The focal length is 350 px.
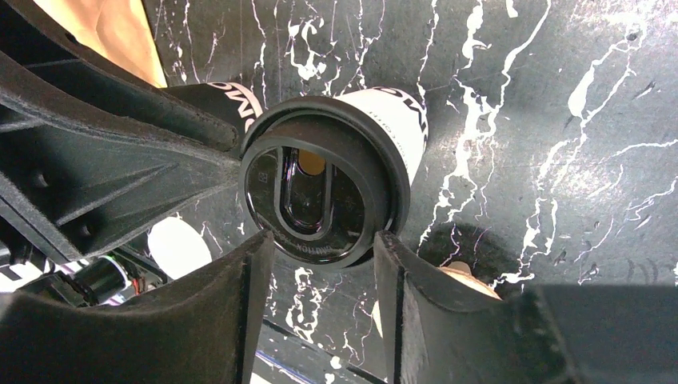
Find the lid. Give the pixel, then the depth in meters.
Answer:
[320,188], 0.155 meters

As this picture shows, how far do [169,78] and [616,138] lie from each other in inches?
14.29

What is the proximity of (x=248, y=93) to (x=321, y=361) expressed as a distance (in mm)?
331

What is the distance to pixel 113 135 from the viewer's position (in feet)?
0.403

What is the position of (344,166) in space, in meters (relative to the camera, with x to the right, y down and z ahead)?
(0.002, -0.011, 0.137)

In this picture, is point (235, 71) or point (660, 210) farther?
point (235, 71)

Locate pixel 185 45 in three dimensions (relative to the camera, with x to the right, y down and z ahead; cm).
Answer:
(-13.9, -13.5, 30.9)

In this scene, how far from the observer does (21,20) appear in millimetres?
122

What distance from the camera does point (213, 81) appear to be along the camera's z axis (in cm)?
31.2

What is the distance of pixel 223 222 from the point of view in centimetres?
39.5

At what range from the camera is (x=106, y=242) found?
0.148m

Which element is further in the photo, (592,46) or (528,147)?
(528,147)

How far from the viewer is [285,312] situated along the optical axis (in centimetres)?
41.8

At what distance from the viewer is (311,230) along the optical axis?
0.534ft

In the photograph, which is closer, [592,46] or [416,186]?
[592,46]

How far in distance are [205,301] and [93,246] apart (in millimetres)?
104

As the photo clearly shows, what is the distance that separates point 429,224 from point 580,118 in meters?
0.124

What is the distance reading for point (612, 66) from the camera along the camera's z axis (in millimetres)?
187
